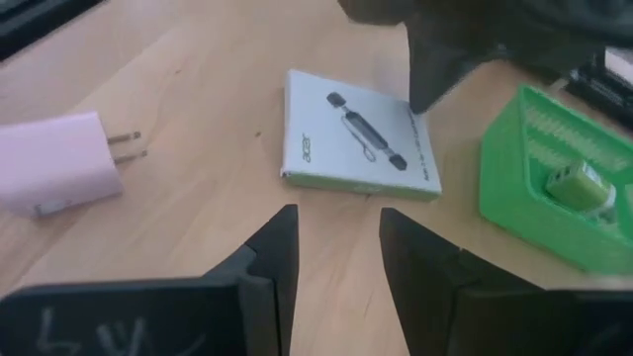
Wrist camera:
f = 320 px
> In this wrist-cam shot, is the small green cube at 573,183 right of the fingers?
Yep.
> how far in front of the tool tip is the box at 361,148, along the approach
Estimated 11.9 centimeters.
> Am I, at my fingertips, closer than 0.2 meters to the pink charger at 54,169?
Yep.
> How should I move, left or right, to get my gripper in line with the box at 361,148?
right
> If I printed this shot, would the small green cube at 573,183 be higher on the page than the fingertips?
Yep.
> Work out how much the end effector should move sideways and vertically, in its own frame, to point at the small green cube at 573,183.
It's 20.8 centimeters right and 4.6 centimeters down.
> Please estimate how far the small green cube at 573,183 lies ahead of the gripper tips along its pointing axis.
15.5 centimeters.
